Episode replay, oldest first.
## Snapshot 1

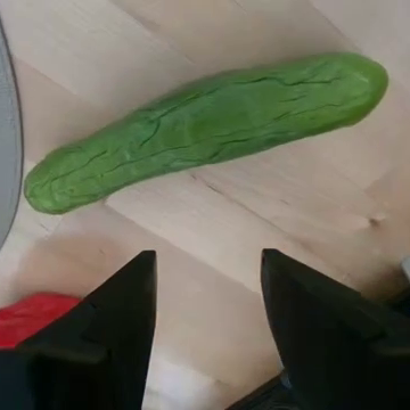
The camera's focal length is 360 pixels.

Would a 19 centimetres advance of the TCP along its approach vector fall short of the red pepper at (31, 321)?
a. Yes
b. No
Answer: b
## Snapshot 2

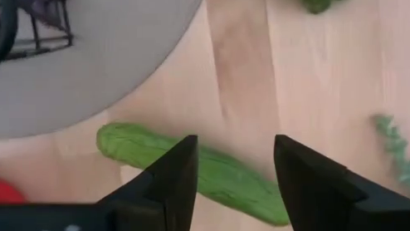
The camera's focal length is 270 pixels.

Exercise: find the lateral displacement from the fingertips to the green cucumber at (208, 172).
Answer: 0.7 centimetres left
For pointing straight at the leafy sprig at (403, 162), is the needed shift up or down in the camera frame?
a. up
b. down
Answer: b
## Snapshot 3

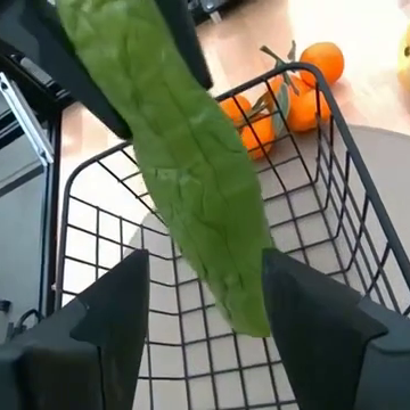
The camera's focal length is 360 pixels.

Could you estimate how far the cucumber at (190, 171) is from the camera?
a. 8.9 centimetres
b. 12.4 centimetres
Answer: b
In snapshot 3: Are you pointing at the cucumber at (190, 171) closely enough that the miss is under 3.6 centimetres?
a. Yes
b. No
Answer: a
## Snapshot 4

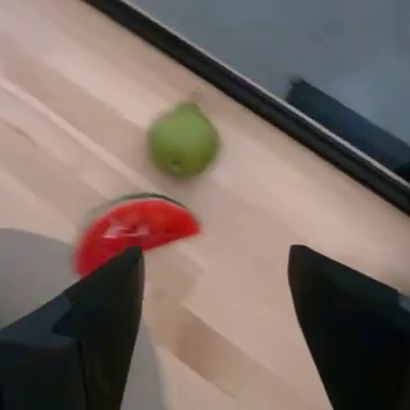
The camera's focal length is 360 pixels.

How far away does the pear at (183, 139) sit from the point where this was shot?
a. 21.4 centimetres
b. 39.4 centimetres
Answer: b
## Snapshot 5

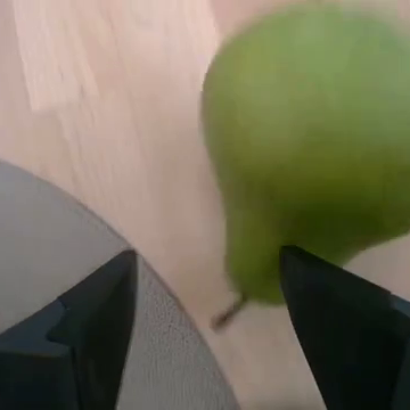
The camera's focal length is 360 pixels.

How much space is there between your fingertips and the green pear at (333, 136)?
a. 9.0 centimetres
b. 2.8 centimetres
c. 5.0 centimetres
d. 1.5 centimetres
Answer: c
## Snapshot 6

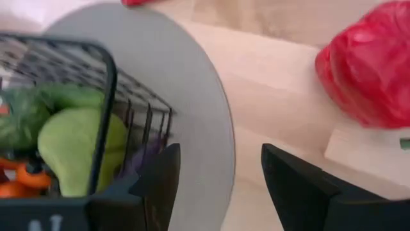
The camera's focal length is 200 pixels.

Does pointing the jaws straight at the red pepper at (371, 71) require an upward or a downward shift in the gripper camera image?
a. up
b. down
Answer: a
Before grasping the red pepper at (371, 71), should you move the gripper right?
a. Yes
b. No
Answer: a
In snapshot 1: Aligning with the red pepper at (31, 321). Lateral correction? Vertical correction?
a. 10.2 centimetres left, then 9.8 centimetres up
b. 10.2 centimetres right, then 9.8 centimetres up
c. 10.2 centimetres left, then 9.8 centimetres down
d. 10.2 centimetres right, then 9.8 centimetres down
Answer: c
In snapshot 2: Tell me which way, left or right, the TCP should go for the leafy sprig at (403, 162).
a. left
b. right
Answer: b
